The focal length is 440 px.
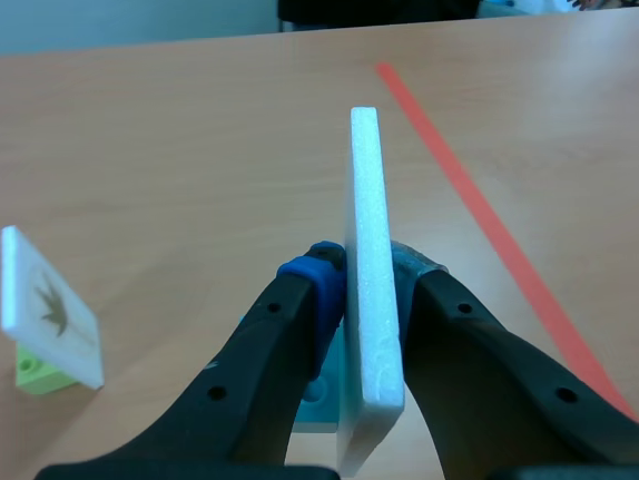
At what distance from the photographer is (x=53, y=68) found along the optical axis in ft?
1.462

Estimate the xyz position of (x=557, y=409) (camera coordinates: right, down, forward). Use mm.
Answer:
(34, 24, 61)

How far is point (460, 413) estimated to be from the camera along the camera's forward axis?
8.5 cm

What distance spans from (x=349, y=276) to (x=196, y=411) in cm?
5.4

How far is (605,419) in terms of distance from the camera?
0.059m

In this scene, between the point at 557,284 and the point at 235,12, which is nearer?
the point at 557,284

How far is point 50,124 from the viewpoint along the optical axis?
39.1 centimetres

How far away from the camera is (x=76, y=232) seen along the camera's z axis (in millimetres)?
314

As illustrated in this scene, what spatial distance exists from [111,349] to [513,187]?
0.319 meters

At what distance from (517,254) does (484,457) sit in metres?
0.266

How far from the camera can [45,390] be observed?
0.242 m

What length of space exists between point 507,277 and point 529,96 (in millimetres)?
237

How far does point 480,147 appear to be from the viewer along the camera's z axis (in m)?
0.389

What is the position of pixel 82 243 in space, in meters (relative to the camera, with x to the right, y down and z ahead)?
(-0.167, 0.002, 0.309)

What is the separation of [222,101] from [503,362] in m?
0.398

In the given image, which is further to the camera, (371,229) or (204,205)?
(204,205)

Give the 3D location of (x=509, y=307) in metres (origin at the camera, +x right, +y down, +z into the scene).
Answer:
(0.126, 0.045, 0.288)

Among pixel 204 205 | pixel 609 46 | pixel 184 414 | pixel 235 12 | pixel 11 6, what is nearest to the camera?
pixel 184 414

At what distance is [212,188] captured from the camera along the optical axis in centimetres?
34.6

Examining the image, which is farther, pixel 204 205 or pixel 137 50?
pixel 137 50

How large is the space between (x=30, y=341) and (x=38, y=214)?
17.3 cm

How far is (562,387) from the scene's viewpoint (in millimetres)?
66

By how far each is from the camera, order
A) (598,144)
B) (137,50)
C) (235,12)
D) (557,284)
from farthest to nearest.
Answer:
(235,12)
(137,50)
(598,144)
(557,284)
